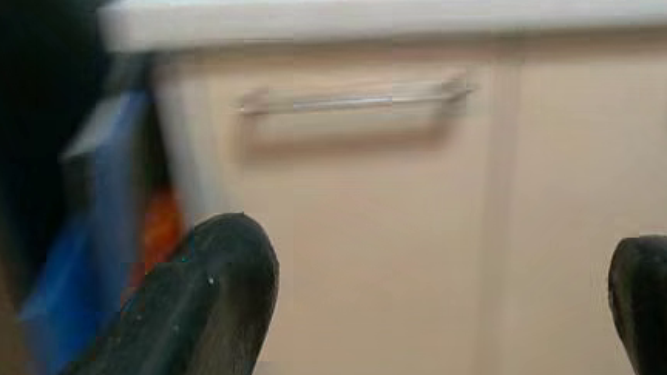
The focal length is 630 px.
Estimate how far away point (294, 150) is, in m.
0.561
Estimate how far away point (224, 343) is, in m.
0.077
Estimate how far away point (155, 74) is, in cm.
49.8
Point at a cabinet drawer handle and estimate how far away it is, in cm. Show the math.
Position in the image: (445, 94)
Opposite edges: (238, 106), (475, 90)
Span in the image = √((475 − 238)² + (106 − 90)²) = 238 px
True span ≈ 20.9 cm
Depth = focal length × true span / span in the image = 630 × 20.9 / 238 = 55.3 cm
